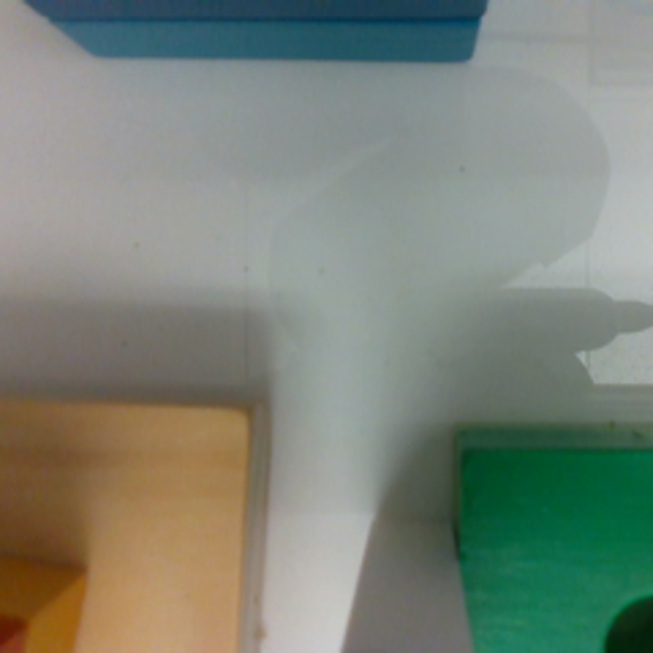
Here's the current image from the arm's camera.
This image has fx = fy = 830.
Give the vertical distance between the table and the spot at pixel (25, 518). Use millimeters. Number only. 19
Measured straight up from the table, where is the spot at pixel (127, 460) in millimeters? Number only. 18
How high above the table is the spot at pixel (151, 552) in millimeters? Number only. 19
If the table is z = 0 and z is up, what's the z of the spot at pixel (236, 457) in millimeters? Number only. 18
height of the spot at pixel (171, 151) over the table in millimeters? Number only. 0
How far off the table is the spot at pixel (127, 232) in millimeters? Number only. 0
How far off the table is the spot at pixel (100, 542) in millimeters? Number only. 19
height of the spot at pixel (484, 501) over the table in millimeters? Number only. 31
